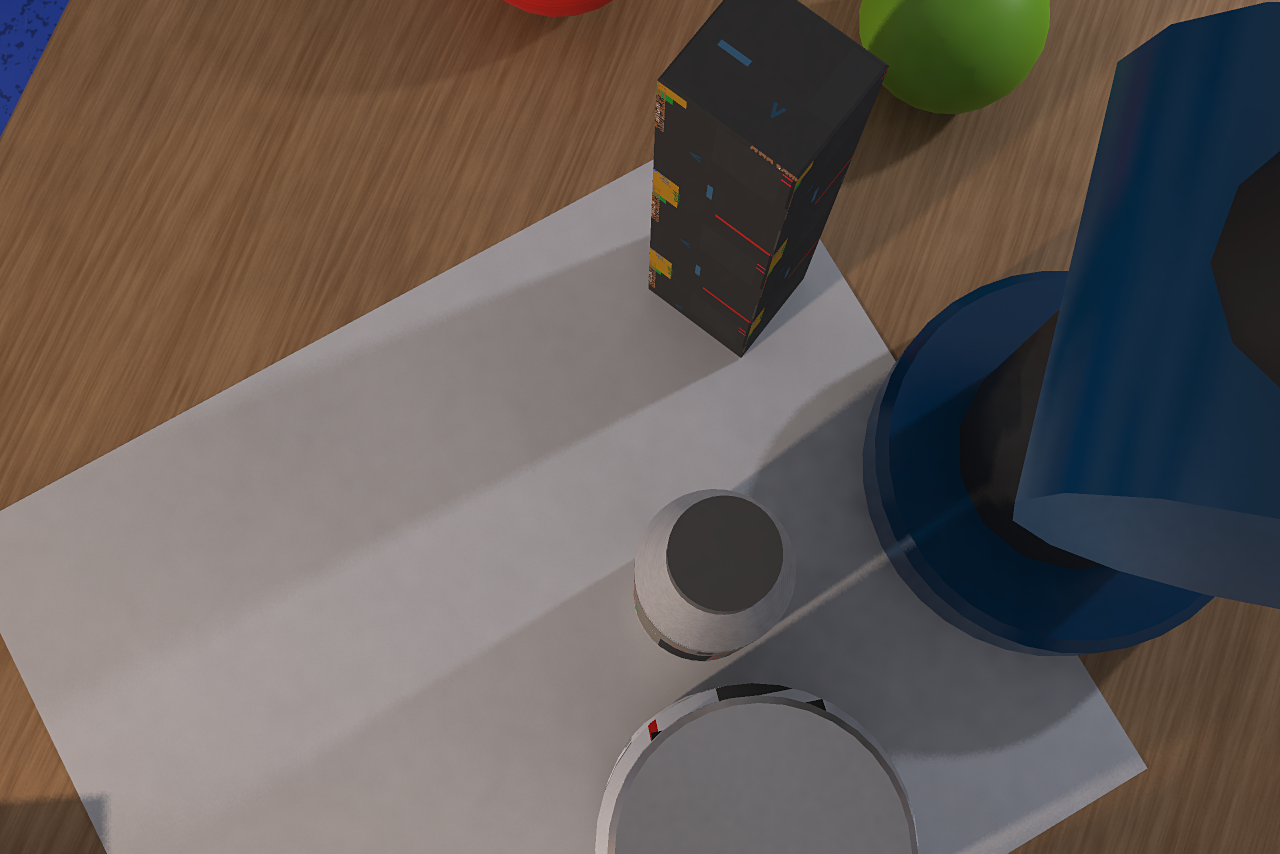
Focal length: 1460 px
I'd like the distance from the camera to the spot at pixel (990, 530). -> I'd estimate 0.486 m.
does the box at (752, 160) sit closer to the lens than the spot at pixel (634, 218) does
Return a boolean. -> true
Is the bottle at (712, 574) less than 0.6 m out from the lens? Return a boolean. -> true
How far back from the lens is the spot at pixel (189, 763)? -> Looks like 0.504 m.
